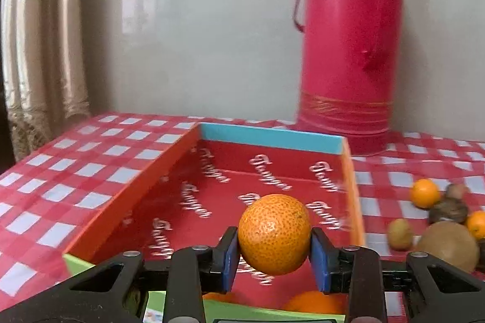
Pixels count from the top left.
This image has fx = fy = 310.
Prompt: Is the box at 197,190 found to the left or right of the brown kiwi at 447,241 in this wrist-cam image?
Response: left

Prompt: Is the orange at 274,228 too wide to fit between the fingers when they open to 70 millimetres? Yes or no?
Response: no

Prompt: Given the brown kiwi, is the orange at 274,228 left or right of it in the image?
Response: left

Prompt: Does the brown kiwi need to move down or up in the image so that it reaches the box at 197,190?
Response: up

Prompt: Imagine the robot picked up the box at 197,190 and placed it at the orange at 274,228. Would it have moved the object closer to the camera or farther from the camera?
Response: closer

